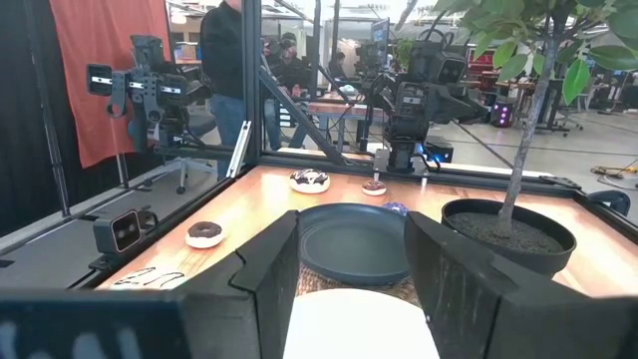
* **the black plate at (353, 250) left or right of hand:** Right
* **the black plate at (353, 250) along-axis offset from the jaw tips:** 276 mm
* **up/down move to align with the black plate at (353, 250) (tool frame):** Down 186 mm
